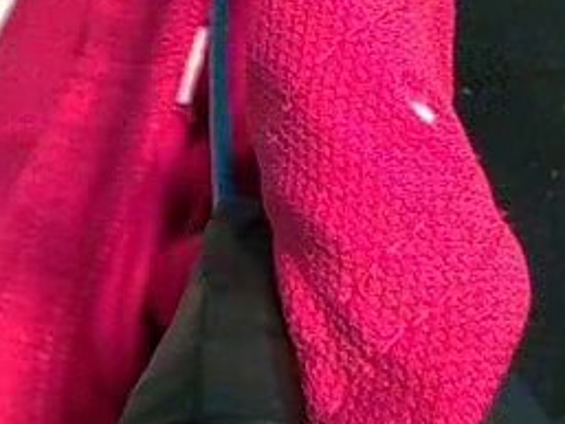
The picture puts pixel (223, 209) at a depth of 86 mm.
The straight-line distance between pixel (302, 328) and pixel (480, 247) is 14 mm.
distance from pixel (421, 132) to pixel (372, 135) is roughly 4 mm
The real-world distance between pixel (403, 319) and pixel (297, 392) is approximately 10 mm.
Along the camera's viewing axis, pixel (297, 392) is 66 mm out.
